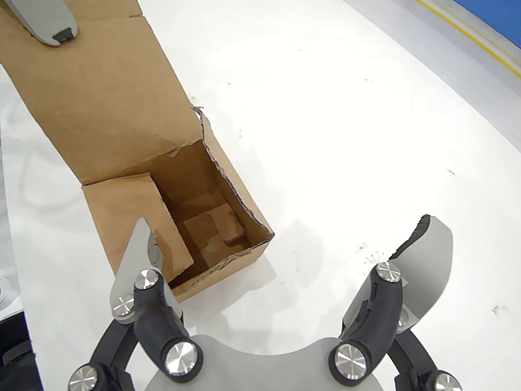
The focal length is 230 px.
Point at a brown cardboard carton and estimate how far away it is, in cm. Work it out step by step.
Location: (106, 96)
Opposite edges: (68, 164), (186, 96)
Apparent span = sqrt((186 - 68)**2 + (164 - 96)**2) = 136 px
Physical span ~ 7.9 cm
Depth = focal length * physical span / apparent span = 230 * 7.9 / 136 = 13.4 cm
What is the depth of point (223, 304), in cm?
19.0
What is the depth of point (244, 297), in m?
0.193
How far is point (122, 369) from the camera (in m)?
0.076
